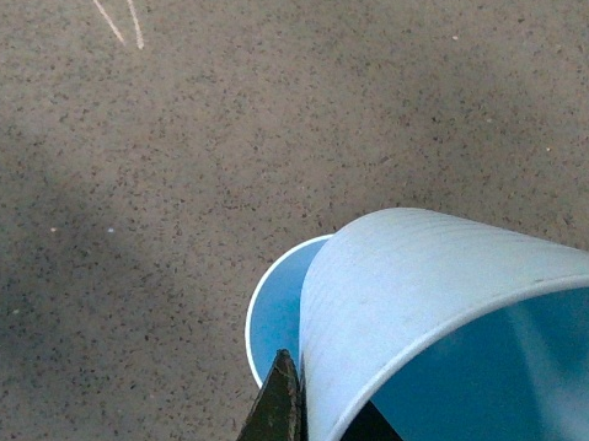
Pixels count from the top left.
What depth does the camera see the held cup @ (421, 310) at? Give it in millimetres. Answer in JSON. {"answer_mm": 70}
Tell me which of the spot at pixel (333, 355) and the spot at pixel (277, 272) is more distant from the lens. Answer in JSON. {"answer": "spot at pixel (277, 272)"}
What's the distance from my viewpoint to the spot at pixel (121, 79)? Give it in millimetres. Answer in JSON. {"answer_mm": 297}
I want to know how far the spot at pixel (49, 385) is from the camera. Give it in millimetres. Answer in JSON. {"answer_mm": 236}
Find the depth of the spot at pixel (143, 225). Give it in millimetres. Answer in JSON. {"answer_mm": 266}
